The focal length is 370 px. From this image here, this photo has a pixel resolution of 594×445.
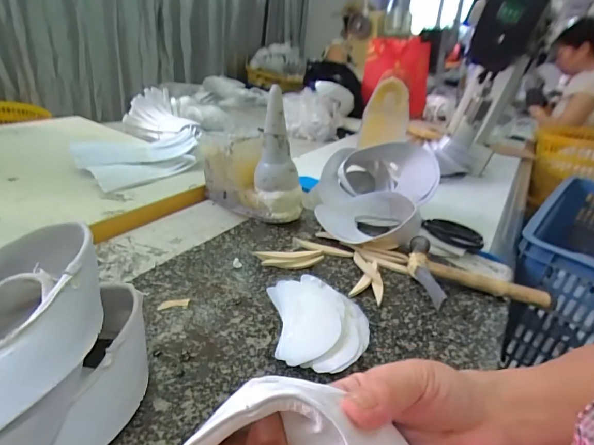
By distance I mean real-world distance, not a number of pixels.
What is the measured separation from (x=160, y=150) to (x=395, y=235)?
19.30 inches

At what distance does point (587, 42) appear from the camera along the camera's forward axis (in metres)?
2.09

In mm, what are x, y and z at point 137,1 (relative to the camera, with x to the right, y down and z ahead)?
(-898, -1250, 2118)

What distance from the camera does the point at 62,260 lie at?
307 millimetres

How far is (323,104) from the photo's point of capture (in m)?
1.29

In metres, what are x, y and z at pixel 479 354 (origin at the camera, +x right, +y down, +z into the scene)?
(0.197, 0.142, 0.401)

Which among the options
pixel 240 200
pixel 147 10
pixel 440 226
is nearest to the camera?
pixel 240 200

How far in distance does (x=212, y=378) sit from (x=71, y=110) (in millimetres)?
2321

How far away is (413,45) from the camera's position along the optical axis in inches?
59.64

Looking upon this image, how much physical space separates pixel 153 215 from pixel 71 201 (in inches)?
4.74

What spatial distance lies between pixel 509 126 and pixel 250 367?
5.878 feet

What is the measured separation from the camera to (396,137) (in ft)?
3.47

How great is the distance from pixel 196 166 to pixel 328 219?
31.7 cm

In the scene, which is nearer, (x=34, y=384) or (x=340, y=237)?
(x=34, y=384)

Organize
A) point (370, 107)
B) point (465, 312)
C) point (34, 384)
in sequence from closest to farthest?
point (34, 384), point (465, 312), point (370, 107)

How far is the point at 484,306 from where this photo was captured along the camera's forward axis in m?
0.48

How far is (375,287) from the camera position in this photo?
0.47 meters

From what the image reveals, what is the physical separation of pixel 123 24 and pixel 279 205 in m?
2.16

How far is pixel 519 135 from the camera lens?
1752mm

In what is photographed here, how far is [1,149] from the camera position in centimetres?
72.9

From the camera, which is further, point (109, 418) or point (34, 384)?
point (109, 418)

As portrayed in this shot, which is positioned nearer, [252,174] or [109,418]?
[109,418]

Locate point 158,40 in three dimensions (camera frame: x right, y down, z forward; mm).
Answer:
(-879, -1156, 2381)
